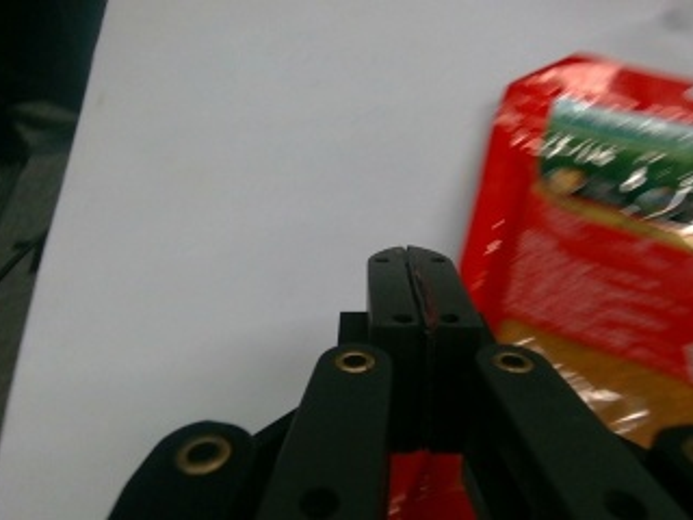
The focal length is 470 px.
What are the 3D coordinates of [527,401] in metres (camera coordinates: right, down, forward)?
(0.025, 0.019, 0.063)

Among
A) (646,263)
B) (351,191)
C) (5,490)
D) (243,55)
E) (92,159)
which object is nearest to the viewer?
(5,490)

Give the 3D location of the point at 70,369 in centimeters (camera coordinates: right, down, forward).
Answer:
(-8.6, 3.4, 14.7)

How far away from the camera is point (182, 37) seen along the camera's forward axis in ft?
0.914

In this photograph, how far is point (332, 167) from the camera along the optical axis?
0.201 meters

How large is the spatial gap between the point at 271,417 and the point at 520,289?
89mm

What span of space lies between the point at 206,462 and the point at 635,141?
0.660 ft

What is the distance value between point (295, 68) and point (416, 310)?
0.674ft

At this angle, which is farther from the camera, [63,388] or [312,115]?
[312,115]

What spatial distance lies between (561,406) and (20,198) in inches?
56.48

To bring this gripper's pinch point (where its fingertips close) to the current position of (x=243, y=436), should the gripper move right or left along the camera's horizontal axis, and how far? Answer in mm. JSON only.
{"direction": "left", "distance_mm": 26}

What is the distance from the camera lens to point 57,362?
0.488 ft

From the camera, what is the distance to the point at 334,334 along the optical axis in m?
0.151

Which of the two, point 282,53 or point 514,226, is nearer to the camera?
point 514,226

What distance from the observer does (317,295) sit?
0.161 m

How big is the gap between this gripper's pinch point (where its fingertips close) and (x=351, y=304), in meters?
0.048

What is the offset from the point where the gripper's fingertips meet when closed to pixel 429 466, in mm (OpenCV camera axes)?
(4, 37, -15)

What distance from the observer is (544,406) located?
6.2 centimetres

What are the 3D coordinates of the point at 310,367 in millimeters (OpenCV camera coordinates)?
(-11, 33, 144)

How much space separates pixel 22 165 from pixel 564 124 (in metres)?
1.451

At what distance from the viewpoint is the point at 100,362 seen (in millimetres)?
148

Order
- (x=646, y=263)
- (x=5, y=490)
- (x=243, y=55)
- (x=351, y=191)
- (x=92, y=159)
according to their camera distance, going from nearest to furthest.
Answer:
(x=5, y=490), (x=646, y=263), (x=351, y=191), (x=92, y=159), (x=243, y=55)

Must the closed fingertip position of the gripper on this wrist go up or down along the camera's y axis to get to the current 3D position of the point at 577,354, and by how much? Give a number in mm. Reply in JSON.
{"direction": "down", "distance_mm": 22}

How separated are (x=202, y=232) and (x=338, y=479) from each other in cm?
14.5

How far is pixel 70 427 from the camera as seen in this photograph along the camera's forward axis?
0.445 ft

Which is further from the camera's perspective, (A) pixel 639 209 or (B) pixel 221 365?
(A) pixel 639 209

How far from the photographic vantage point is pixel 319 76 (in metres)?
0.247
